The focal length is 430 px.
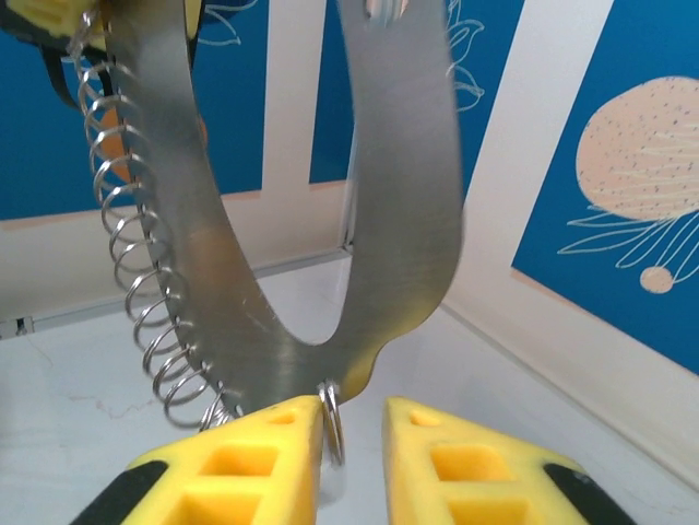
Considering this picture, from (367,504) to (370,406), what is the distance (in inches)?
5.38

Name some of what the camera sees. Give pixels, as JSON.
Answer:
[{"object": "small ring", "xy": [334, 429]}, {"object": "hoop", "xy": [399, 164]}]

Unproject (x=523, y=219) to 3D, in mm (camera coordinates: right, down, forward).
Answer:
(279, -68, 677)

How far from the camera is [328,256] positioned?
3.113 feet

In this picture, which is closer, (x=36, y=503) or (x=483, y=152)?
(x=36, y=503)

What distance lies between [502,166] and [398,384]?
380mm

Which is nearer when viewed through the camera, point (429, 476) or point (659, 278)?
point (429, 476)

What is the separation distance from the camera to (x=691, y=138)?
489mm

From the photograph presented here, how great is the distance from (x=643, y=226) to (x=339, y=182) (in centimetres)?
58.4

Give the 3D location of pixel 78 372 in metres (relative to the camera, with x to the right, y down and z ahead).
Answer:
(-0.351, 0.143, 0.555)

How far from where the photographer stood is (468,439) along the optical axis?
7.2cm

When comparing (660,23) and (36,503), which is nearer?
(36,503)

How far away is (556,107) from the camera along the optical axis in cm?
60.2

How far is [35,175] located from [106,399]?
1.093 feet

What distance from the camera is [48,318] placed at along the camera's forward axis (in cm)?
66.9

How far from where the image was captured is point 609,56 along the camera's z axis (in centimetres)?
53.7

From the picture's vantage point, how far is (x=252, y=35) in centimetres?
68.5

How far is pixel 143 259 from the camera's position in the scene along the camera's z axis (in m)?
0.782
